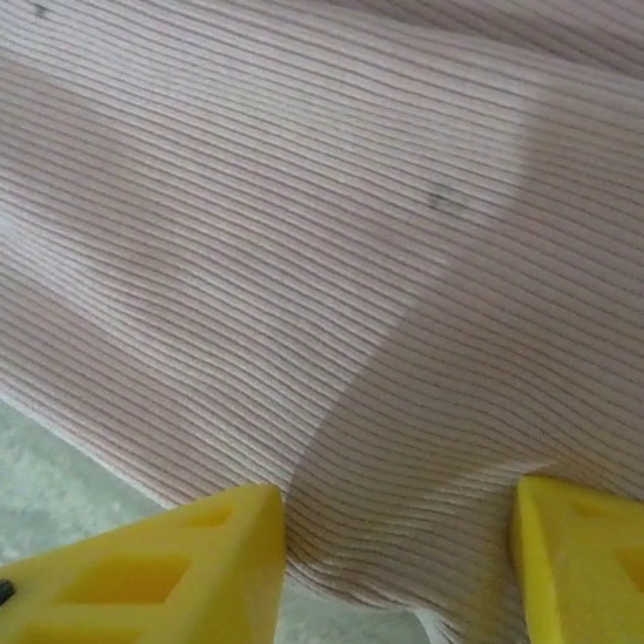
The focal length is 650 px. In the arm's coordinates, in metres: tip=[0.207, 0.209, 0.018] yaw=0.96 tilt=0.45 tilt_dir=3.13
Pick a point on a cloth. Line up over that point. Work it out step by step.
Cloth: at (377, 191)
Spot straight below the gripper: (403, 511)
Gap right in the image ≈ -0.003 m
Gap up in the image ≈ 0.047 m
Image right, in the arm's axes = (cos(yaw), sin(yaw)) = (cos(0.96), sin(0.96)) = (0.574, 0.819)
Image up, in the arm's axes = (-sin(yaw), cos(yaw)) = (-0.819, 0.574)
Move = gap right * image right + gap up * image up = -0.003 * (0.574, 0.819) + 0.047 * (-0.819, 0.574) = (-0.040, 0.025) m
Goal = tip + move = (0.207, 0.209) + (-0.040, 0.025) = (0.167, 0.234) m
Length of the move = sqrt((-0.040)^2 + 0.025^2) = 0.047 m
Already lined up (within 0.02 m)? 0.047 >= 0.02, so no
